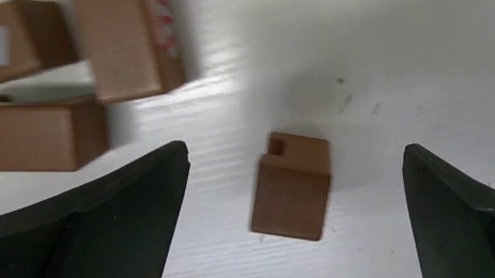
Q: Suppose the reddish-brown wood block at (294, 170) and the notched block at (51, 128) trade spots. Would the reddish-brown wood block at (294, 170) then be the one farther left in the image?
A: Yes.
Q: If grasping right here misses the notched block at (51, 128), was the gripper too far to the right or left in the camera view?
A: Right.
